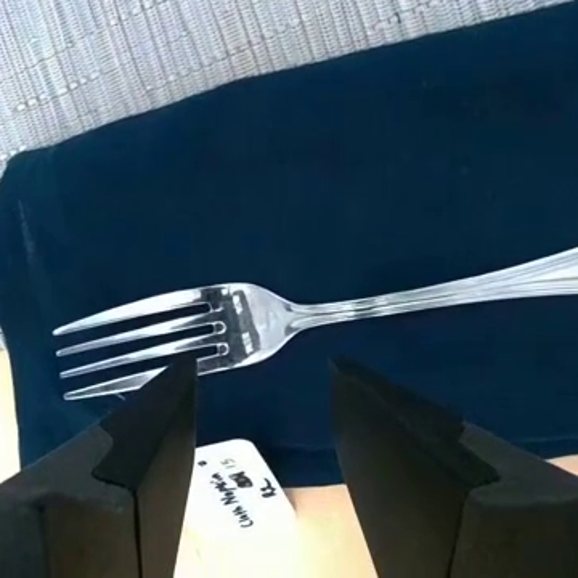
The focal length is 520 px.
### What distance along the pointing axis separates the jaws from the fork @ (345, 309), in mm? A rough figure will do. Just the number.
53

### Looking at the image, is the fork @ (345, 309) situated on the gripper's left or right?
right

